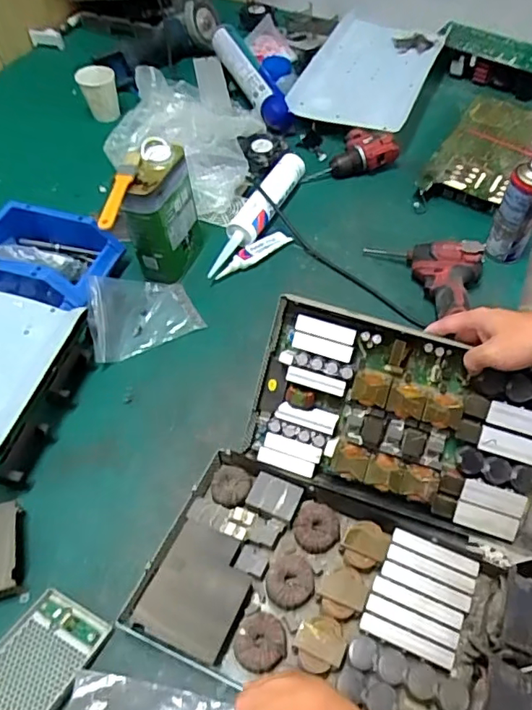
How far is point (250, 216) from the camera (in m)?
0.883
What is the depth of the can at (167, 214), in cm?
78.1
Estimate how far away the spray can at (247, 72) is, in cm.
111.4
